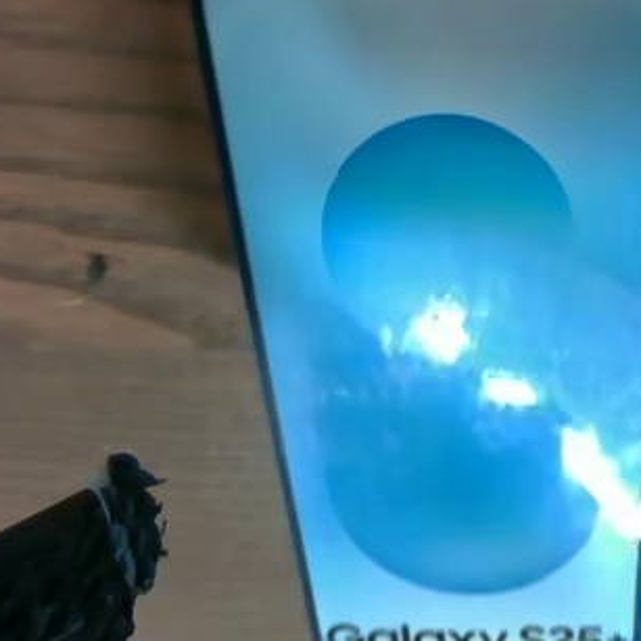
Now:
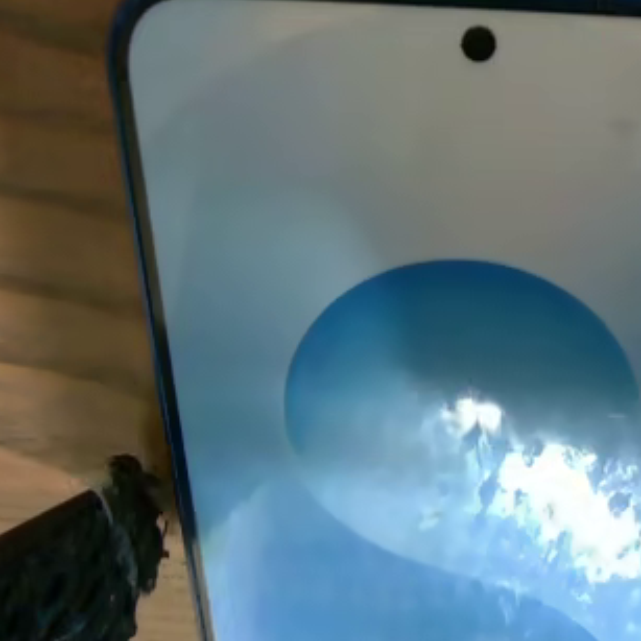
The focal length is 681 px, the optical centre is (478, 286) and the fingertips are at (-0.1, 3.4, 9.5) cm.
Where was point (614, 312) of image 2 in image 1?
[545, 145]
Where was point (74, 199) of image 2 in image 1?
[167, 110]
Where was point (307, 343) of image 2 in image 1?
[335, 187]
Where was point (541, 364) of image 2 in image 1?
[500, 191]
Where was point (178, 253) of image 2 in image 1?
[244, 132]
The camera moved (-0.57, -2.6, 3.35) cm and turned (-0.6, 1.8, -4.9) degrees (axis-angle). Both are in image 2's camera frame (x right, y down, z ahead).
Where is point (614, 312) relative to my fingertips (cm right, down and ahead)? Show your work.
In image 1: (545, 145)
Lens distortion: small
With the camera's turn undone = (545, 145) rotated by (0.6, -1.8, 4.9) degrees = (536, 143)
Disparity in y = 143 − 312 = -169 px
Pixels from centre = 143 − 286 = -143 px
Depth = (focal length × move down − pixels from centre × move ahead) ÷ disparity = (681 × (-2.6) − (-143) × 3.35) ÷ (-169) = (-1770.6 − (-479.05)) ÷ (-169) = -1291.55 ÷ (-169) = 7.6 cm
Right of the camera = (x − centre x) × depth ÷ focal length = (614 − 478) × 7.6 ÷ 681 = 1.5 cm
Down from the camera = (y − centre y) × depth ÷ focal length = (312 − 286) × 7.6 ÷ 681 = 0.3 cm
Offset = (right, down, depth) − fingertips = (1.5, 0.3, 7.6) − (-0.1, 3.4, 9.5) = (1.6, -3.1, -1.9) cm
Between the fingers? no
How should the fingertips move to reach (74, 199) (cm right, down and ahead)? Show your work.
In image 1: (167, 110)
Lens distortion: small
With the camera's turn undone = (167, 110) rotated by (0.6, -1.8, 4.9) degrees = (157, 72)
Disparity in y = 72 − 199 = -127 px
Pixels from centre = 72 − 286 = -214 px
Depth = (focal length × move down − pixels from centre × move ahead) ÷ disparity = (681 × (-2.6) − (-214) × 3.35) ÷ (-127) = (-1770.6 − (-716.9)) ÷ (-127) = -1053.7 ÷ (-127) = 8.3 cm
Right of the camera = (x − centre x) × depth ÷ focal length = (74 − 478) × 8.3 ÷ 681 = -4.9 cm
Down from the camera = (y − centre y) × depth ÷ focal length = (199 − 286) × 8.3 ÷ 681 = -1.1 cm
Offset = (right, down, depth) − fingertips = (-4.9, -1.1, 8.3) − (-0.1, 3.4, 9.5) = (-4.8, -4.5, -1.2) cm
Between the fingers? no
